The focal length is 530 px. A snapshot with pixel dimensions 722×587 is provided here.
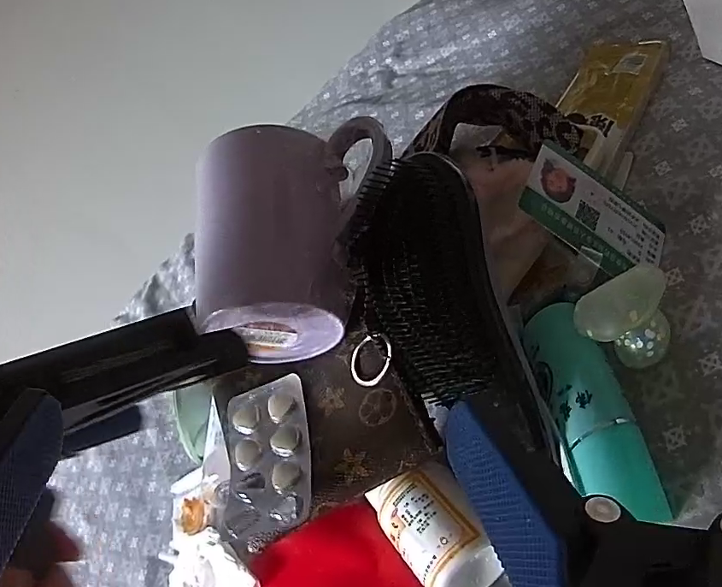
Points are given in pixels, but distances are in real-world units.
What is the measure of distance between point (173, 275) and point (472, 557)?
54.6cm

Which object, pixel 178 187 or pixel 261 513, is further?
pixel 178 187

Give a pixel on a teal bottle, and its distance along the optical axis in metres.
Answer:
(599, 417), 0.196 metres

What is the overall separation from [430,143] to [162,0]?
3.538ft

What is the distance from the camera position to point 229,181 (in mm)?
255

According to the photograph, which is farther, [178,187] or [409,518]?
[178,187]

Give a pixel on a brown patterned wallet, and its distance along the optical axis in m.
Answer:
(360,425), 0.242 m

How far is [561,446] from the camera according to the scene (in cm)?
20.2

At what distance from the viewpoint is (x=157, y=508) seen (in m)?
0.384

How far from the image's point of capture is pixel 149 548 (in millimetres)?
354

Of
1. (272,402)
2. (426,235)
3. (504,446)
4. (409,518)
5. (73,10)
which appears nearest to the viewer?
(504,446)

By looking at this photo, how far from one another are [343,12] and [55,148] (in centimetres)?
84.2

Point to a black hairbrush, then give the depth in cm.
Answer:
[428,271], 23.6 cm

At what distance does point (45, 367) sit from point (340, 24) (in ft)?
4.557

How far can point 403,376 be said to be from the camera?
0.805 ft

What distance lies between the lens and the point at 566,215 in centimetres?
24.1

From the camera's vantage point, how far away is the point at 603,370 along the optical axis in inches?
8.35

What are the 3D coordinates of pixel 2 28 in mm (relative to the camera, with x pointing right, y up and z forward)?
(-796, 607, 888)

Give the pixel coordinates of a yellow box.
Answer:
(616, 91)

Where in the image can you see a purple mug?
(266, 228)

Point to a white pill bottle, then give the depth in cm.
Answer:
(428,528), 20.2 cm

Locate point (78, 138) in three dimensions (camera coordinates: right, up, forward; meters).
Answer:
(-0.648, 0.359, 1.059)

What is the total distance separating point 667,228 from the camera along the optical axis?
251 mm
